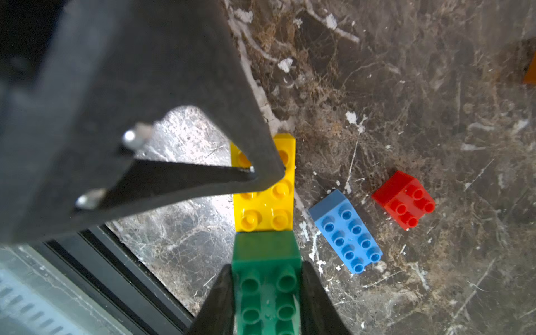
Input: A cursor meant for the red brick at (x=404, y=200) was placed on the green brick at (x=267, y=284) by mistake. Which direction, as seen in this photo, corrects it: left or right?
Output: right
Input: If a tracker's offset is estimated x minus true x (rightward positive), and it put the estimate on the red brick at (x=404, y=200) when the truth was the green brick at (x=267, y=284), is the offset negative or positive?
Output: positive
Input: Once the picture is rotated 180 degrees, which would have the smaller top-origin y pixel value, the red brick at (x=404, y=200) or the green brick at (x=267, y=284)?
Output: the green brick
